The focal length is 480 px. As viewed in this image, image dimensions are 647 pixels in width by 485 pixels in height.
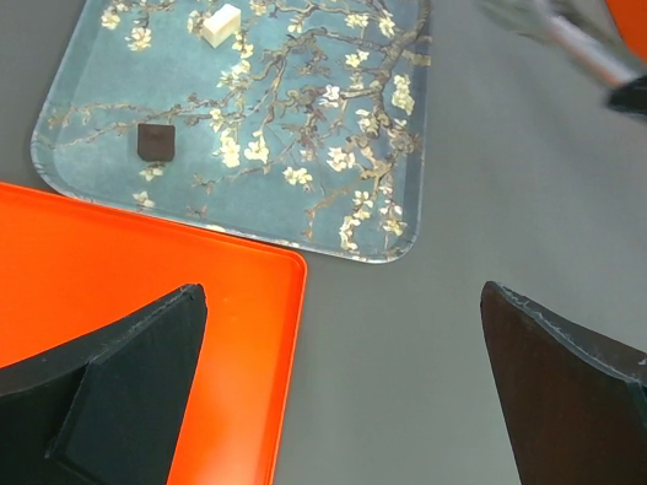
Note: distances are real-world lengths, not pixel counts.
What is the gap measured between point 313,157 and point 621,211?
34.6cm

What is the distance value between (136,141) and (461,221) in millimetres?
287

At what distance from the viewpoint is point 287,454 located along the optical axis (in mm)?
347

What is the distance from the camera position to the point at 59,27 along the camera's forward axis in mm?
392

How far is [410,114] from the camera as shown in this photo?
46.3 cm

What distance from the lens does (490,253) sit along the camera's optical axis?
0.444 meters

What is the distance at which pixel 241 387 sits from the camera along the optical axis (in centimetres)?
35.1

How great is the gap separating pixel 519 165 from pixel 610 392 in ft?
1.479

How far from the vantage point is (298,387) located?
0.362m

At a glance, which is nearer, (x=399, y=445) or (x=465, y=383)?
(x=399, y=445)

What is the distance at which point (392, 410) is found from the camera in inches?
14.81

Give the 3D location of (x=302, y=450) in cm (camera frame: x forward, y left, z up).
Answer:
(35.0, 1.5, -15.1)

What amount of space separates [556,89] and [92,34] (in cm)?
48.0

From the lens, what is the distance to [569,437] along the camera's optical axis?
0.090 metres

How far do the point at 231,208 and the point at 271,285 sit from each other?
70 mm

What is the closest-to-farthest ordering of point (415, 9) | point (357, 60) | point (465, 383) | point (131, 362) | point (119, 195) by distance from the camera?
point (131, 362) < point (119, 195) < point (465, 383) < point (357, 60) < point (415, 9)

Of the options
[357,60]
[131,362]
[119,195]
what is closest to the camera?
[131,362]

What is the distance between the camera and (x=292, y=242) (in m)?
0.388

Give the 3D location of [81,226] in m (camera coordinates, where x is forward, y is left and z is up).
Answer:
(0.352, 0.176, 0.012)

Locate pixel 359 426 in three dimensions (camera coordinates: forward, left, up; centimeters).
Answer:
(36.6, -2.7, -14.0)

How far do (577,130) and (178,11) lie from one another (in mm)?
434
